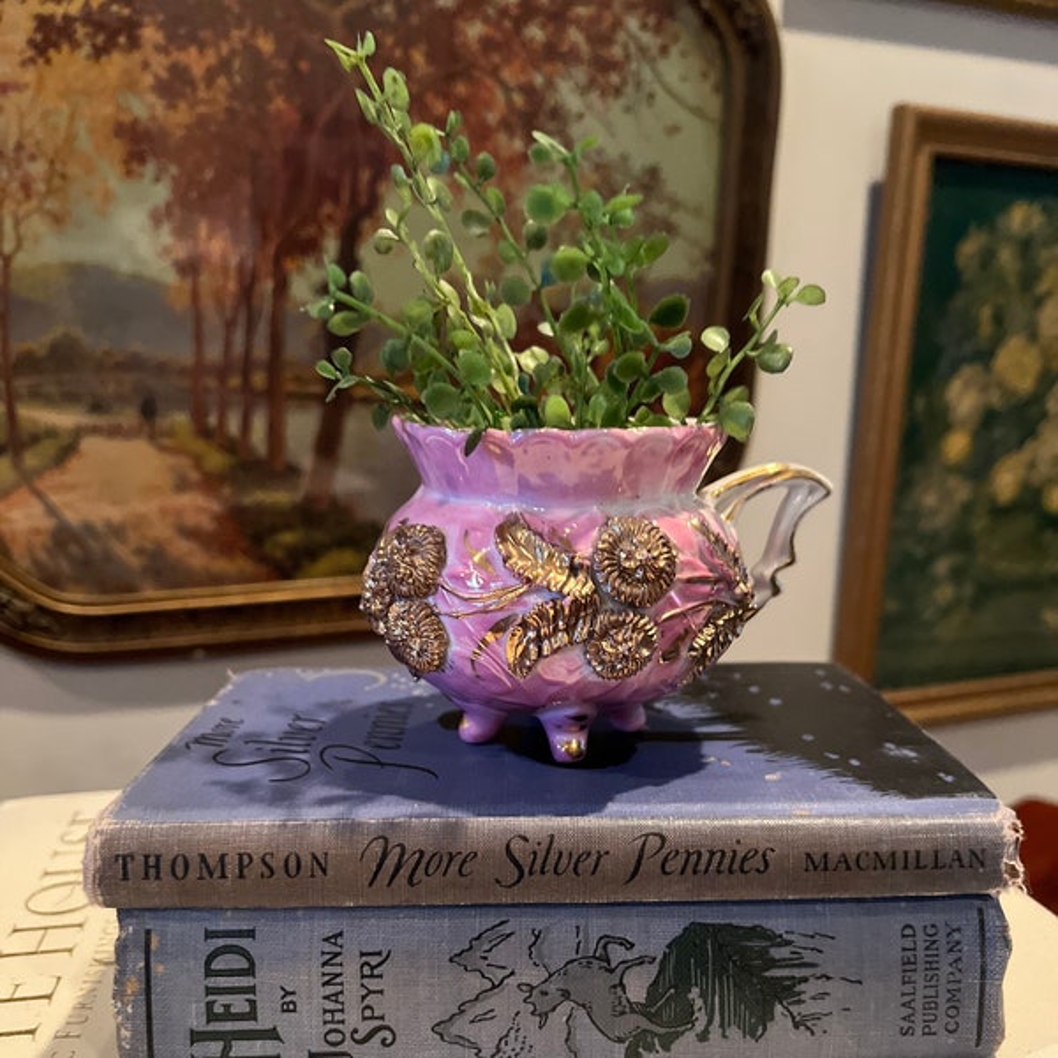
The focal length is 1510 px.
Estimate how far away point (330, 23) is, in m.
0.442
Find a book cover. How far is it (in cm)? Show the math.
Position in the image: (545, 819)
Edge pixels: (101, 819), (990, 797)
Span in pixels = sqrt((990 - 101)**2 + (819 - 797)**2) = 889 px
True span ~ 19.9 cm
Distance from the camera = focal length * true span / span in pixels = 1510 * 19.9 / 889 = 33.8 cm
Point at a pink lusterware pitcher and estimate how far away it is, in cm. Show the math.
Position in the image: (570, 568)
Edge pixels: (365, 610), (827, 491)
Span in pixels = sqrt((827 - 365)**2 + (610 - 491)**2) = 477 px
True span ~ 10.6 cm
Distance from the camera = focal length * true span / span in pixels = 1510 * 10.6 / 477 = 33.6 cm
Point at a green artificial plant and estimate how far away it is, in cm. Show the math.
Position in the image: (538, 284)
Edge pixels: (383, 224), (750, 404)
Span in pixels = sqrt((750 - 383)**2 + (404 - 224)**2) = 409 px
True span ~ 9.4 cm
Distance from the camera = focal length * true span / span in pixels = 1510 * 9.4 / 409 = 34.7 cm
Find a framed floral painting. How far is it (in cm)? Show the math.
Position in the image: (958, 424)
Edge pixels: (947, 715), (968, 117)
Span in pixels = sqrt((968 - 947)**2 + (715 - 117)**2) = 598 px
True span ~ 21.6 cm
Distance from the camera = focal length * true span / span in pixels = 1510 * 21.6 / 598 = 54.5 cm
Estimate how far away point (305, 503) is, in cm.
47.2
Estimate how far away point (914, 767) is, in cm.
36.3
